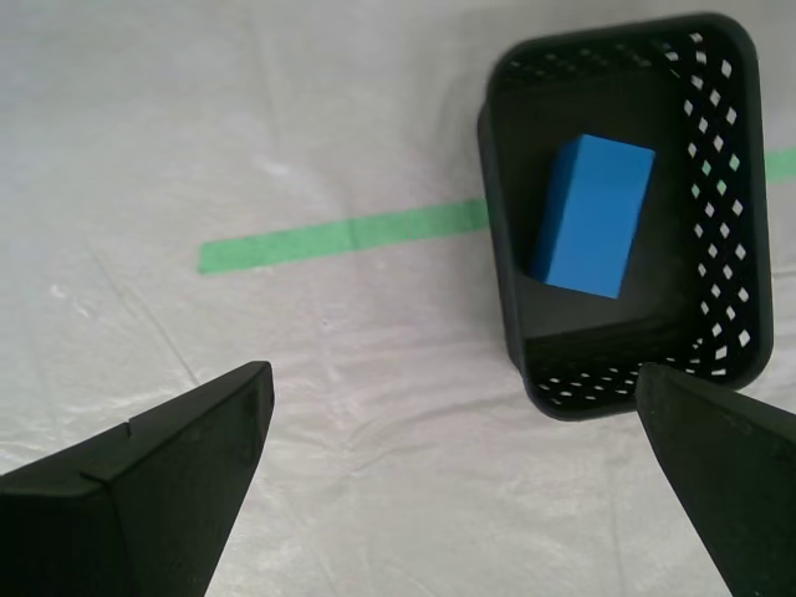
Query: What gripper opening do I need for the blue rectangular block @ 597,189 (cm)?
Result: 5.0
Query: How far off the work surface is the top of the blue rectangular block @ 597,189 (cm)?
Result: 4.3
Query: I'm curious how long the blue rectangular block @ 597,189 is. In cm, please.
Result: 7.9
